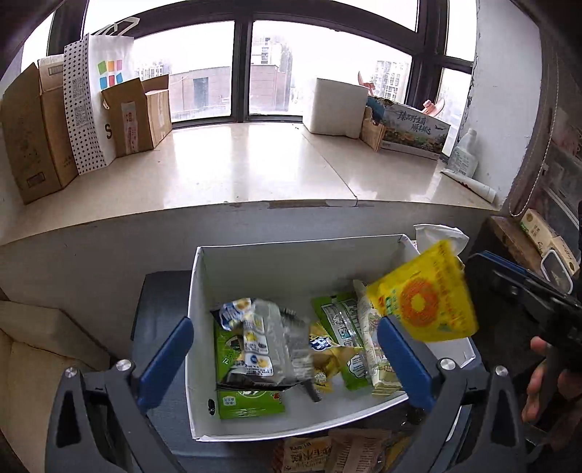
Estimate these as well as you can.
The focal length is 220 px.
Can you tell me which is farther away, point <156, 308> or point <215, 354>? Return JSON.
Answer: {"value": "point <156, 308>"}
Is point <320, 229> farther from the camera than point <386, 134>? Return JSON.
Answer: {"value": false}
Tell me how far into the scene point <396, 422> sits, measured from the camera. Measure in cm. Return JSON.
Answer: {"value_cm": 21.0}
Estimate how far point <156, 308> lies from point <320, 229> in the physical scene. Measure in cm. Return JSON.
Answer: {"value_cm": 30.2}
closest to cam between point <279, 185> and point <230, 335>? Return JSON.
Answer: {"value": "point <230, 335>"}
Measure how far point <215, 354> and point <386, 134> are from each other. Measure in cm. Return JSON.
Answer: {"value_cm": 68.8}
